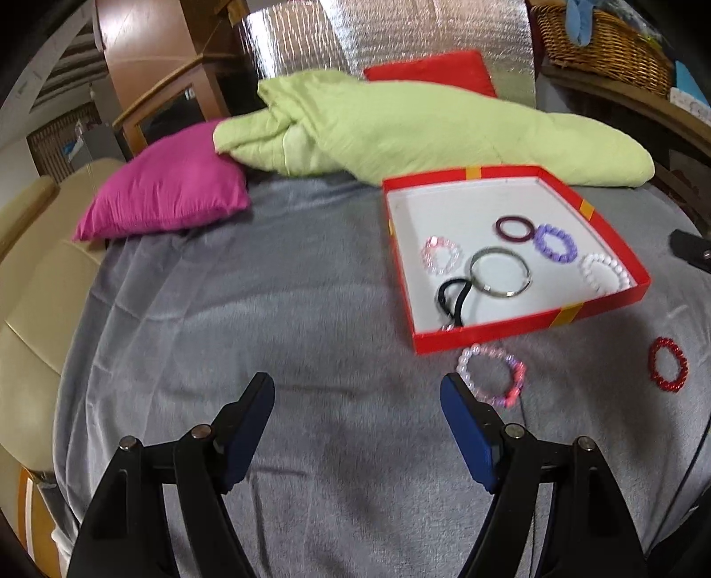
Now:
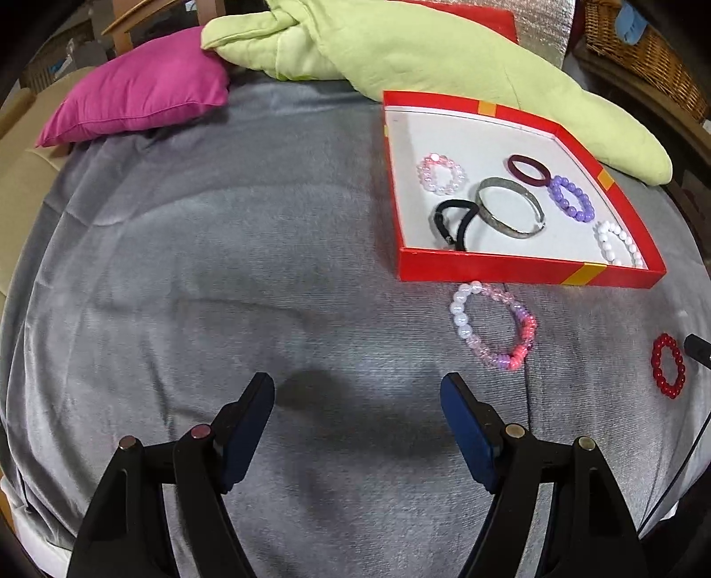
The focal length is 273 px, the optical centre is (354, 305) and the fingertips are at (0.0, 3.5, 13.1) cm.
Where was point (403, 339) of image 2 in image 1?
[422, 398]
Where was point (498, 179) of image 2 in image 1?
[488, 249]
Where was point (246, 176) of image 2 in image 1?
[283, 280]
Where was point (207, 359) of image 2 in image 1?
[279, 429]
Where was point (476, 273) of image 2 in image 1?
[473, 339]
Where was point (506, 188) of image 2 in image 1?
[496, 253]
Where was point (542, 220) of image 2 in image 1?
[529, 275]
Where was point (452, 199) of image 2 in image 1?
[451, 278]
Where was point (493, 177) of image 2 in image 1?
[484, 248]
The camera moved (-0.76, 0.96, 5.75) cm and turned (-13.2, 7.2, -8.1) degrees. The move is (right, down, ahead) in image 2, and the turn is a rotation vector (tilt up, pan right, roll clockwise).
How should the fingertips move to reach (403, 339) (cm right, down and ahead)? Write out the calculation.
Match in image 1: (422, 398)
Lens distortion: too large to triangulate
Estimated depth ≈ 14.1 cm
Right of the camera = (x - centre x) · depth / focal length = (403 - 354) · 14.1 / 273 = 2.5 cm
Down from the camera = (y - centre y) · depth / focal length = (339 - 305) · 14.1 / 273 = 1.8 cm
From the fingertips = (right, down, depth) - fingertips = (2.5, 1.8, 14.1) - (0.0, 3.5, 13.1) = (2.5, -1.7, 1.0) cm
Would the fingertips close on that exact spot? maybe
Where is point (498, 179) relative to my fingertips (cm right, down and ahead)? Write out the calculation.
Match in image 1: (488, 249)
Lens distortion: too large to triangulate
Estimated depth ≈ 19.4 cm
Right of the camera ≈ 12.4 cm
Down from the camera ≈ -10.8 cm
From the fingertips = (right, down, depth) - fingertips = (12.4, -10.8, 19.4) - (0.0, 3.5, 13.1) = (12.4, -14.3, 6.3) cm
Would the fingertips close on that exact spot? no
